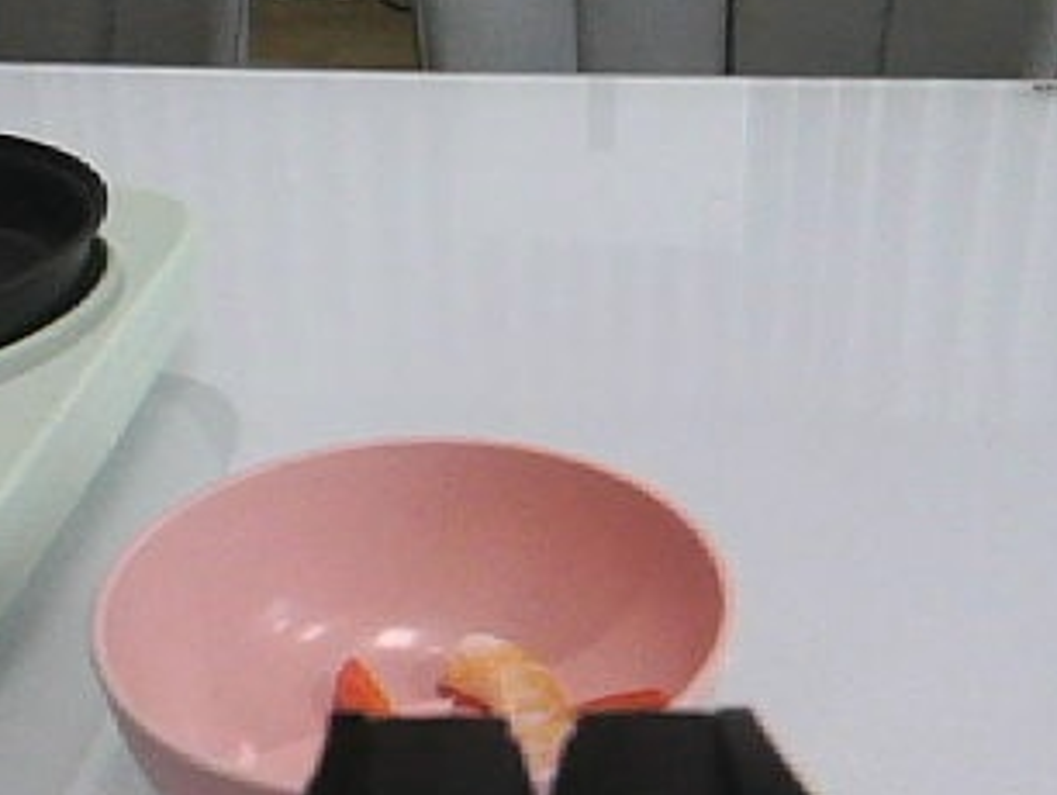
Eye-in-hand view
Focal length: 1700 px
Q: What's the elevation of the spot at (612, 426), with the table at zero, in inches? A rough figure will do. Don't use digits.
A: Zero inches
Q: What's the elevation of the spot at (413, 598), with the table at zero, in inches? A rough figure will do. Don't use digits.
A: One inch
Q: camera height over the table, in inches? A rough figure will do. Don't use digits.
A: Ten inches
